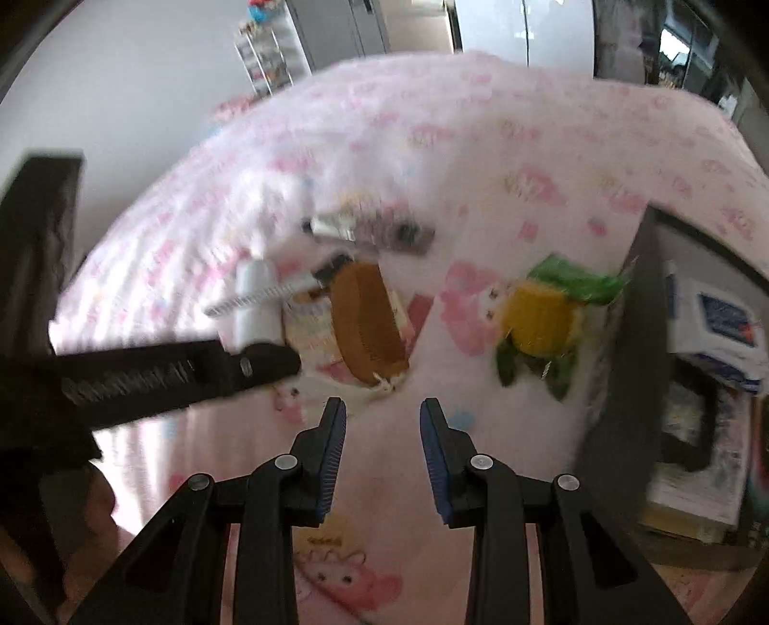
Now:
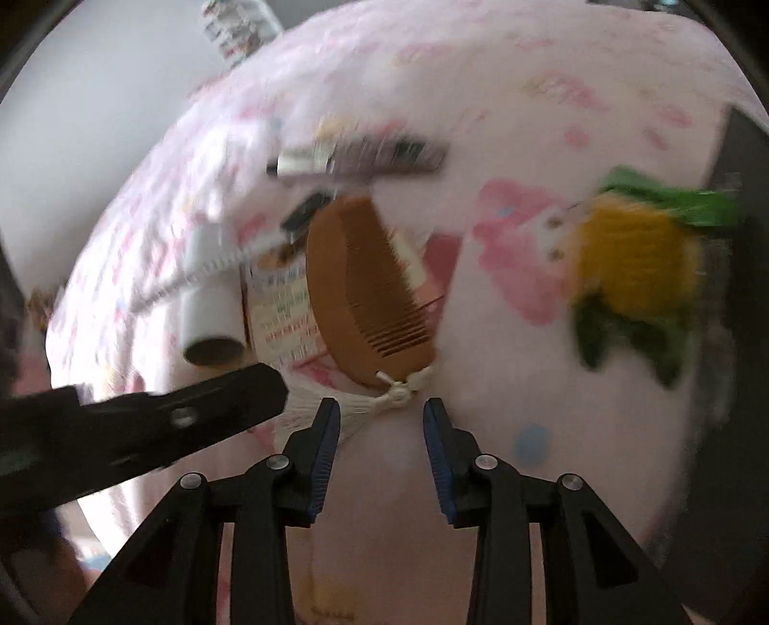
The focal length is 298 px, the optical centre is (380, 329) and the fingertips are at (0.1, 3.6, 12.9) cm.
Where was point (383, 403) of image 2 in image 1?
[375, 392]
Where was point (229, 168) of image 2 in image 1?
[269, 215]
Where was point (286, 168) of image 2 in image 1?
[319, 230]
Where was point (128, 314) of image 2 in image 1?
[169, 314]
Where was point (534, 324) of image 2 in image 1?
[471, 355]
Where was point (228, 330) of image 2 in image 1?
[273, 339]
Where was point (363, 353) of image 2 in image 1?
[365, 363]
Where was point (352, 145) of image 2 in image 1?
[368, 222]
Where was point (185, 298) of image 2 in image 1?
[241, 314]
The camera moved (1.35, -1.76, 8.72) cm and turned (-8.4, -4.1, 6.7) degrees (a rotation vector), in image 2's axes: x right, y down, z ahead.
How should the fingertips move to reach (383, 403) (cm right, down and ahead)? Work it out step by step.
Same point in image 1: (375, 392)
Lens distortion: small
Corrected for the turn = (375, 392) rotated by (8.4, 4.1, -6.7) degrees = (401, 346)
Shift in y = 346 - 403 = -57 px
Pixels from centre = 346 - 329 = 17 px
Depth = (focal length * move down - pixels from centre * move ahead) / shift = (298 * (-1.76) - 17 * 8.72) / (-57) = (-524.48 - 148.24) / (-57) = -672.72 / (-57) = 11.8 cm
Right of the camera = (x - centre x) * depth / focal length = (383 - 380) * 11.8 / 298 = 0.1 cm
Down from the camera = (y - centre y) * depth / focal length = (403 - 329) * 11.8 / 298 = 2.9 cm
Offset = (right, down, depth) - fingertips = (0.1, 2.9, 11.8) - (0.1, 3.6, 12.9) = (0.0, -0.7, -1.1) cm
Between the fingers? yes
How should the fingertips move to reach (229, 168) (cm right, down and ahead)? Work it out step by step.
Same point in image 1: (269, 215)
Lens distortion: too large to triangulate
Estimated depth ~ 23.3 cm
Right of the camera ~ -14.7 cm
Down from the camera ~ -15.7 cm
Offset = (right, down, depth) - fingertips = (-14.7, -15.7, 23.3) - (0.1, 3.6, 12.9) = (-14.8, -19.3, 10.4) cm
Between the fingers? no
